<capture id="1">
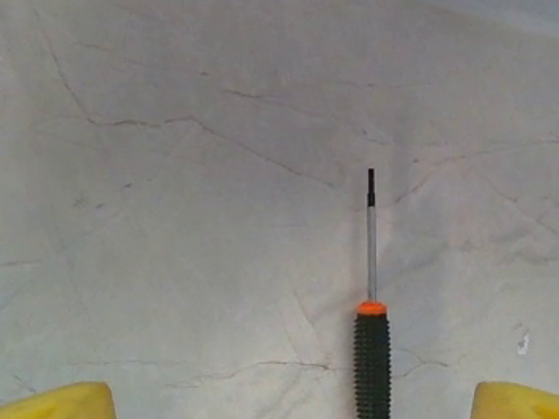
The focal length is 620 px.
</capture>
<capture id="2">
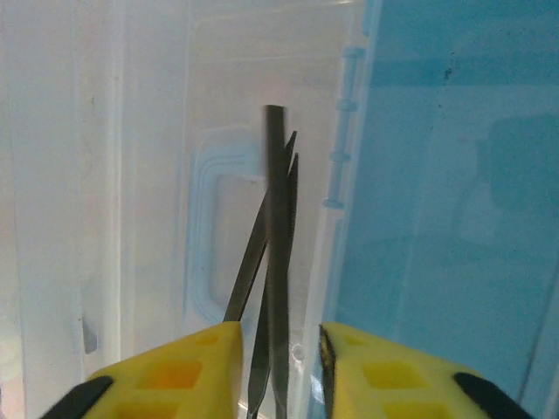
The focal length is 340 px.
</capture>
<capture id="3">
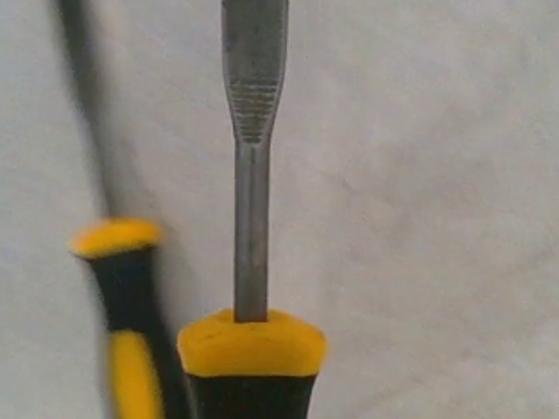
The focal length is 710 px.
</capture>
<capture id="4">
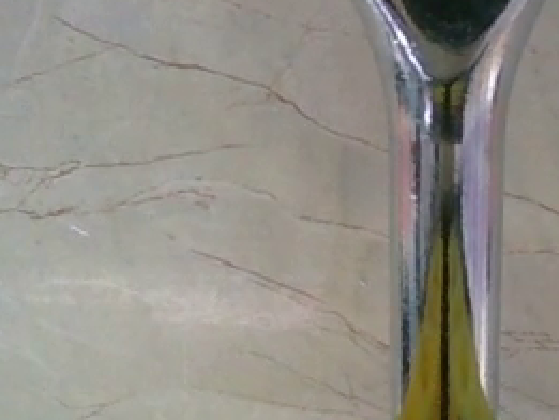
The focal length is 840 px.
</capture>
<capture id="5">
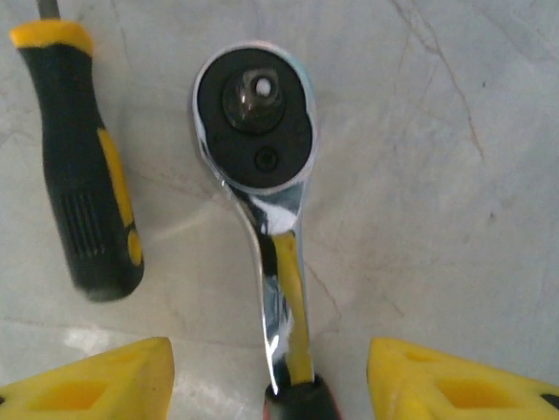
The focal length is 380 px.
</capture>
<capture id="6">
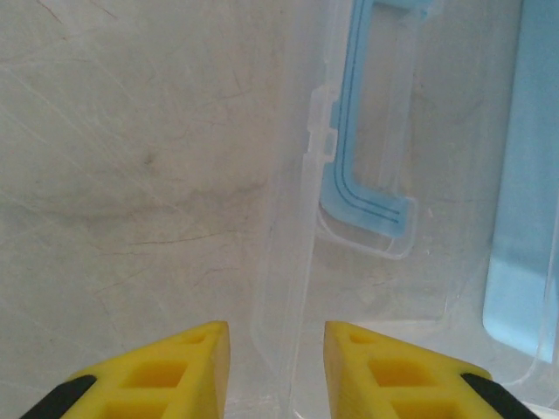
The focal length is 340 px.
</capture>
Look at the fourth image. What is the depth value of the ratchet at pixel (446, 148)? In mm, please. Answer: Somewhere near 71 mm.
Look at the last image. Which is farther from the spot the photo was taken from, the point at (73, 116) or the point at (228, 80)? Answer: The point at (228, 80).
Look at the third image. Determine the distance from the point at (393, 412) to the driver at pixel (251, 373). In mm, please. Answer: Looks like 71 mm.
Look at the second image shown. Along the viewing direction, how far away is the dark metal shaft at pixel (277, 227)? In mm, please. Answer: Roughly 104 mm from the viewpoint.
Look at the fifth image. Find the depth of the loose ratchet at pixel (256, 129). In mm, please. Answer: Around 77 mm.
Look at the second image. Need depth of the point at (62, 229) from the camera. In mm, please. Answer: Roughly 377 mm.
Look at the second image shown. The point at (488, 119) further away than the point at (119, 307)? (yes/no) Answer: no
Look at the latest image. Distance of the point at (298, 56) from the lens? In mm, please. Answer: Looks like 150 mm.
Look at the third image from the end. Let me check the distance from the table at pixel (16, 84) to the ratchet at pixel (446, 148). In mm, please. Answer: Somewhere around 64 mm.
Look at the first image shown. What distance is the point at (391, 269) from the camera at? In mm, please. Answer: 241 mm or so.
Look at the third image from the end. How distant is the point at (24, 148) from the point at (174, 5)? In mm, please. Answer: Estimated: 28 mm.
